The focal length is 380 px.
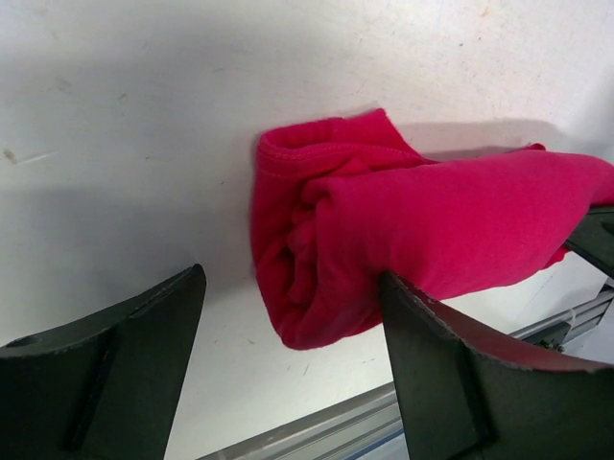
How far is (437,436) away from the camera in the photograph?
8.5 cm

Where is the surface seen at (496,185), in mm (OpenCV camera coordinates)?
(85, -21, 166)

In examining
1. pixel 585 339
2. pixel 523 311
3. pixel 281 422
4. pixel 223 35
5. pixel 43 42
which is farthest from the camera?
pixel 585 339

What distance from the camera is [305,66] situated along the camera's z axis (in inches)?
5.35

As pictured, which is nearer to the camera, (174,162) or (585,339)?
(174,162)

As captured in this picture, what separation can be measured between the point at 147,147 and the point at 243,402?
145 millimetres

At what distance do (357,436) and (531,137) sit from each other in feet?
0.829

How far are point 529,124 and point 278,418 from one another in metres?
0.242

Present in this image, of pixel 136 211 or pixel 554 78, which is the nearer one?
pixel 136 211

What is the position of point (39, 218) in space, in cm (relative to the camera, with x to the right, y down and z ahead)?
(-7.8, -0.4, 10.9)

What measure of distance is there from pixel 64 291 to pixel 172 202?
0.148 feet

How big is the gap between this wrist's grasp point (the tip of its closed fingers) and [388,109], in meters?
0.086

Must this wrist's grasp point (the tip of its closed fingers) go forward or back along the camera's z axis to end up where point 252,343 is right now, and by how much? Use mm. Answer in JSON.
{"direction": "forward", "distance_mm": 35}

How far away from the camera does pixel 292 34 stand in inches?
5.03

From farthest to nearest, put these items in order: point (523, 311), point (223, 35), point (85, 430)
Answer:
point (523, 311) > point (223, 35) > point (85, 430)

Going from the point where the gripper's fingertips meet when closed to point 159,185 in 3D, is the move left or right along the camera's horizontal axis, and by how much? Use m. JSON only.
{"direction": "left", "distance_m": 0.043}

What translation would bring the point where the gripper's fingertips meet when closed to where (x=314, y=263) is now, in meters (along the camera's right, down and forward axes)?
(0.009, -0.006, -0.006)

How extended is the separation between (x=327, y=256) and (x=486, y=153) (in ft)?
0.481

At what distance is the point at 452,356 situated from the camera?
0.253ft

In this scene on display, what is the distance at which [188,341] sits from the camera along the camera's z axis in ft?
0.436

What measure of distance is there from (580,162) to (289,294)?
184 millimetres

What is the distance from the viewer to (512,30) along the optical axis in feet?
0.623

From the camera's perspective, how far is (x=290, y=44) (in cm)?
12.9

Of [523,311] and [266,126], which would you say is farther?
[523,311]

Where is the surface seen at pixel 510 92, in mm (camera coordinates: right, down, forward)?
(117, -80, 212)

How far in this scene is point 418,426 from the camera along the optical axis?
0.325ft

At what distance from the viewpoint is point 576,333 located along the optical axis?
58.1 centimetres
